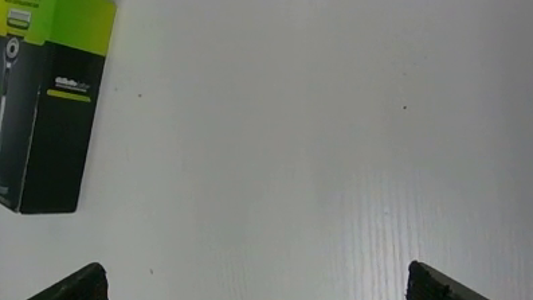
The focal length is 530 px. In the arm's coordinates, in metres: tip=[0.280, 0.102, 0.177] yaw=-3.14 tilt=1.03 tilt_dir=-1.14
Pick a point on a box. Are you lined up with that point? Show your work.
Box: at (46, 36)
Spot straight below the gripper: (430, 246)
Offset right in the image ≈ -0.266 m
Offset up in the image ≈ 0.153 m
Image right, in the arm's axes = (cos(yaw), sin(yaw)) = (cos(-3.14), sin(-3.14)) = (-1.000, -0.002)
Image up, in the arm's axes = (-sin(yaw), cos(yaw)) = (0.002, -1.000)
Move = offset right * image right + offset up * image up = -0.266 * (-1.000, -0.002) + 0.153 * (0.002, -1.000) = (0.266, -0.152) m
Goal = tip + move = (0.280, 0.102) + (0.266, -0.152) = (0.546, -0.050) m
Length of the move = sqrt(0.266^2 + (-0.152)^2) = 0.306 m
Lined up (within 0.02 m)? 0.306 >= 0.02, so no
